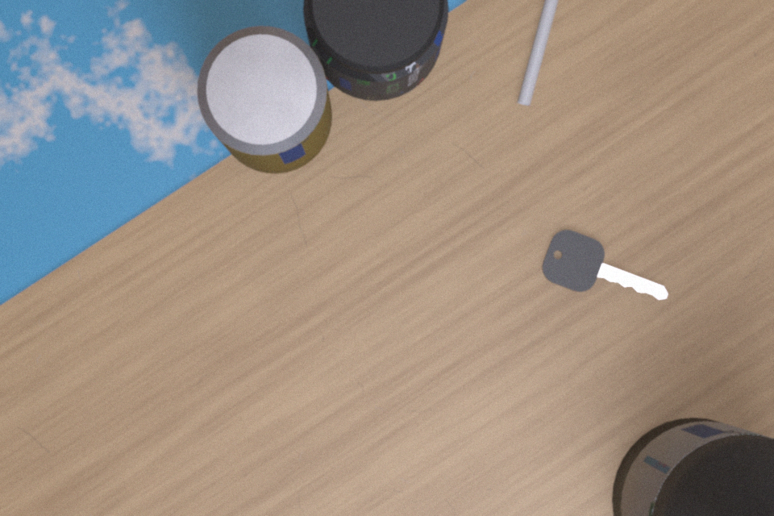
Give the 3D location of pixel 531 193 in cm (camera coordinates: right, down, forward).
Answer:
(6.7, -3.0, 107.5)

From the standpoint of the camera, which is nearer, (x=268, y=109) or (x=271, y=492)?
(x=268, y=109)

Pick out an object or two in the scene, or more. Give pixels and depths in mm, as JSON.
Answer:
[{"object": "can", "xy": [266, 98], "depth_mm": 941}]

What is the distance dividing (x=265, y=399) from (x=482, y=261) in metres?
0.119

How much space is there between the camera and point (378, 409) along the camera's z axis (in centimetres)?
107.2

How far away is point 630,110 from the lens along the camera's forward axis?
42.38 inches

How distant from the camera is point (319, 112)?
94.4 centimetres

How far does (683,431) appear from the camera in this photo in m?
1.000

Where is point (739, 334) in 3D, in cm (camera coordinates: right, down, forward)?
(16.4, 3.5, 107.4)

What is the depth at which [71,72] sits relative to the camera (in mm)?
1077

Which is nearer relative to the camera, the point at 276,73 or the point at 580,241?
the point at 276,73

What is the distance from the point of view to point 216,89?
94.1 centimetres

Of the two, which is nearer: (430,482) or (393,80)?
(393,80)

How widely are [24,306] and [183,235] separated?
0.081m

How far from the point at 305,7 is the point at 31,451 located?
0.824 ft

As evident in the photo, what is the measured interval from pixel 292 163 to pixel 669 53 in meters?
0.190

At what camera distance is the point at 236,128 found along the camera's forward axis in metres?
0.941

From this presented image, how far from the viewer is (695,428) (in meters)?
0.996
